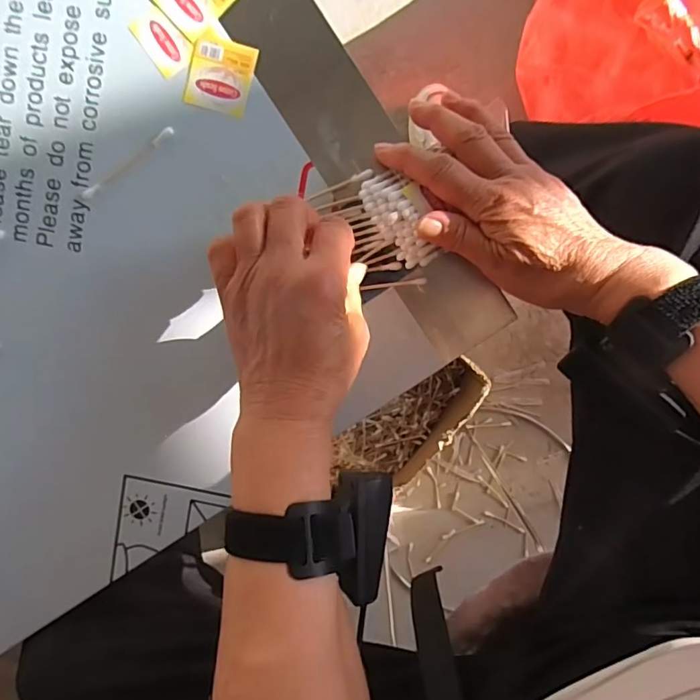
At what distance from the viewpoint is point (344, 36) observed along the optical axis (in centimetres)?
74.1

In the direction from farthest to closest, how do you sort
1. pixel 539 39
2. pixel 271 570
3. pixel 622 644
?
pixel 539 39, pixel 622 644, pixel 271 570

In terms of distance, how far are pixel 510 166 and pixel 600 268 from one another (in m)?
0.082

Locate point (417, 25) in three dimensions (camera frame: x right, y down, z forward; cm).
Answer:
(10.0, -48.3, 74.1)

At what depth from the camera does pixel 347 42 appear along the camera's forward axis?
2.444 feet

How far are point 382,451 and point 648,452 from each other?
17.39 inches

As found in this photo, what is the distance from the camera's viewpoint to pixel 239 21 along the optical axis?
1.035 ft

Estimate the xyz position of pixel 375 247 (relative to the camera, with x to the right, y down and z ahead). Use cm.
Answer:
(1.7, -6.7, 32.5)

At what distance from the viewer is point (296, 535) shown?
0.243 metres

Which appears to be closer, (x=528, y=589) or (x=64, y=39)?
(x=64, y=39)

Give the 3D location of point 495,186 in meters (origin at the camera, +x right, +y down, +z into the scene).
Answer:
(0.083, -0.094, 0.284)

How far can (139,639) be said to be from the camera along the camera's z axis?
0.369 metres

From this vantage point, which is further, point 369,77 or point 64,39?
point 369,77

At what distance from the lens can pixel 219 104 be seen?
32.2cm

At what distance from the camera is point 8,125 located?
1.071 ft

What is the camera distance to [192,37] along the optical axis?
317 mm

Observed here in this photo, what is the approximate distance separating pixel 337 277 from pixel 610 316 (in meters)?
0.150

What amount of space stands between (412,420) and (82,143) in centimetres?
52.3

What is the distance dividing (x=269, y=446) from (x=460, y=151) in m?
0.208

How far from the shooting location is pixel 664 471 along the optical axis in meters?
0.299

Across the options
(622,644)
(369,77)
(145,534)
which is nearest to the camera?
(622,644)

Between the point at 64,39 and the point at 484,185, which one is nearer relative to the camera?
the point at 484,185

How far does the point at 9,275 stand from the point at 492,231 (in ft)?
1.040
